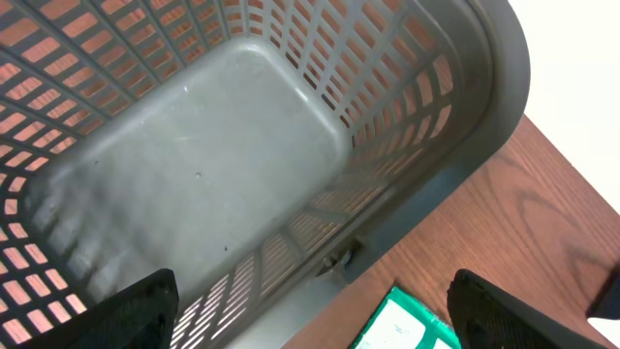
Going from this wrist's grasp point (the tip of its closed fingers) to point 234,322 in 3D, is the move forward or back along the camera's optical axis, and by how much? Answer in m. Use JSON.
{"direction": "forward", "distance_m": 0.065}

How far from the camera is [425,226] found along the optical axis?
1.453 ft

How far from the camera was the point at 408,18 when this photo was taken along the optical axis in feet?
0.841

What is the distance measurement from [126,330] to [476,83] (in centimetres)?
22.7

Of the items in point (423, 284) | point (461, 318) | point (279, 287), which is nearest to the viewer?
point (461, 318)

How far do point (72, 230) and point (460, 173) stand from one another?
0.430m

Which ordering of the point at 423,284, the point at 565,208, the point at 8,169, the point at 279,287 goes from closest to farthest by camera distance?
the point at 279,287 < the point at 8,169 < the point at 423,284 < the point at 565,208

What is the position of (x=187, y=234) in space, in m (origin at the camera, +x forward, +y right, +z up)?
(0.393, -0.156, -0.074)

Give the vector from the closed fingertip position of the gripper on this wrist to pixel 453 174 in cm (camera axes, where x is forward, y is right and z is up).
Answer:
(7.5, 7.8, 3.4)

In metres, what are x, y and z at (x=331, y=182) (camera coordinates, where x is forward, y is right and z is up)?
(0.418, 0.026, -0.010)

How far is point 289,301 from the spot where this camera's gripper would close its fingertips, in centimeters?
6.3

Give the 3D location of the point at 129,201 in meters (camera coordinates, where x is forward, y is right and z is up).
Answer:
(0.389, -0.228, -0.033)

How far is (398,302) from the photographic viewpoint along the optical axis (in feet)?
1.362

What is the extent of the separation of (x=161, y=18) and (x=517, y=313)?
36.9 cm

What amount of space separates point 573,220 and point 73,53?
663mm

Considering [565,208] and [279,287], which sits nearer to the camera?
[279,287]

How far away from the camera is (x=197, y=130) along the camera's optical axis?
41.0cm

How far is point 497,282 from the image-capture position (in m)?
0.441

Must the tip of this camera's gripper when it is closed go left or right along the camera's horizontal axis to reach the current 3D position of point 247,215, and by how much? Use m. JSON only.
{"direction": "left", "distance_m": 0.082}

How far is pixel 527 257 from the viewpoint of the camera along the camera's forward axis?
1.480 ft

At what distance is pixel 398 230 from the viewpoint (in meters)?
0.159

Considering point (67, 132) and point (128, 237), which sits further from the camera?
point (128, 237)

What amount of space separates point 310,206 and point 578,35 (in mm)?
373

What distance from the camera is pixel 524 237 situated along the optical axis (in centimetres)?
45.6

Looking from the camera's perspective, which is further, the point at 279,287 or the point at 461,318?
the point at 279,287

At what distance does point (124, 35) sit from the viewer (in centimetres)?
30.3

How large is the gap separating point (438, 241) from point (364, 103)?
0.735 feet
